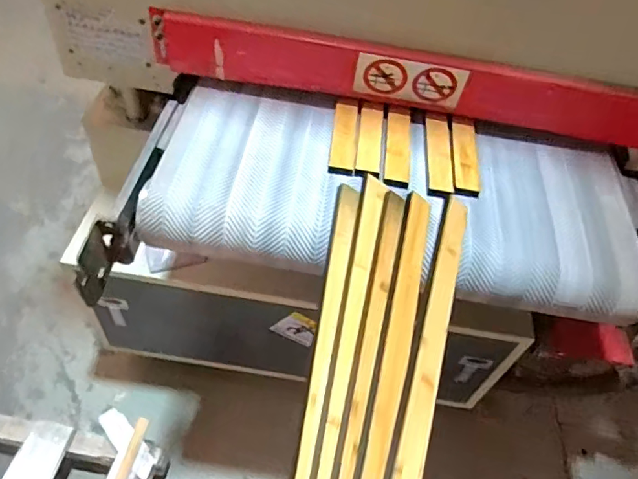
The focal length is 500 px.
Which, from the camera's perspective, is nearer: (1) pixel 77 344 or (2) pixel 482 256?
(2) pixel 482 256

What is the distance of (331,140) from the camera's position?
84.5cm

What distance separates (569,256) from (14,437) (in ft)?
4.434

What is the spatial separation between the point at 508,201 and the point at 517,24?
14.43 inches

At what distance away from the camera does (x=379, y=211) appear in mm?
733

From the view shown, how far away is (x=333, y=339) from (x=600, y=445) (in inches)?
52.56

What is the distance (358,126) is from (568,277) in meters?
0.415

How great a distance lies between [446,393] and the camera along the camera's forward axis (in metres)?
1.280

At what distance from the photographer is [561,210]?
0.841 meters

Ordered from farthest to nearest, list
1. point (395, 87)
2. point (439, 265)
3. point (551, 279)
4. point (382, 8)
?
1. point (382, 8)
2. point (395, 87)
3. point (551, 279)
4. point (439, 265)

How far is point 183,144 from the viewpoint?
0.816m

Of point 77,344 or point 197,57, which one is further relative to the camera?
point 77,344

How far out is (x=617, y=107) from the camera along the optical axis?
2.971 ft

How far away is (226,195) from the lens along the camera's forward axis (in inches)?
30.18

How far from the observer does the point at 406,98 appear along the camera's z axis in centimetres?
89.2

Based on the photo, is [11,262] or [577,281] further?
[11,262]

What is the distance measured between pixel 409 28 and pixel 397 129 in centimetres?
26.3

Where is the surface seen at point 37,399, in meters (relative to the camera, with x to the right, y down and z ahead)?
(-0.817, 0.464, 1.463)

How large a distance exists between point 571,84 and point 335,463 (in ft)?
2.606

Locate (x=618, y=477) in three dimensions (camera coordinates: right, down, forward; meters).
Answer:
(0.891, 0.706, 1.495)

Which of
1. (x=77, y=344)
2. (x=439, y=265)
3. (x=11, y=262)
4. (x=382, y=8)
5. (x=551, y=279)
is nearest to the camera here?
(x=439, y=265)

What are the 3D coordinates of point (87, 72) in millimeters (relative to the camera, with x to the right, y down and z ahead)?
(-447, -322, 970)

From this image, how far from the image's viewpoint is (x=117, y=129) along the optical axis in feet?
3.653
